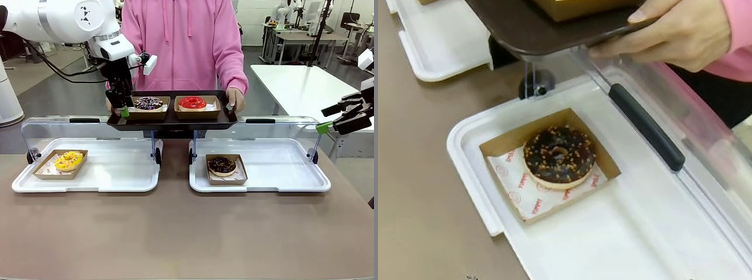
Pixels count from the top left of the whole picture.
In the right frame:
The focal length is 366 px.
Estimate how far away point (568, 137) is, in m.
0.490
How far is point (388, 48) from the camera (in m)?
0.614
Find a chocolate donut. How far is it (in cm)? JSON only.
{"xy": [558, 154], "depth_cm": 47.6}
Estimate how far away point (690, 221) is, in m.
0.466
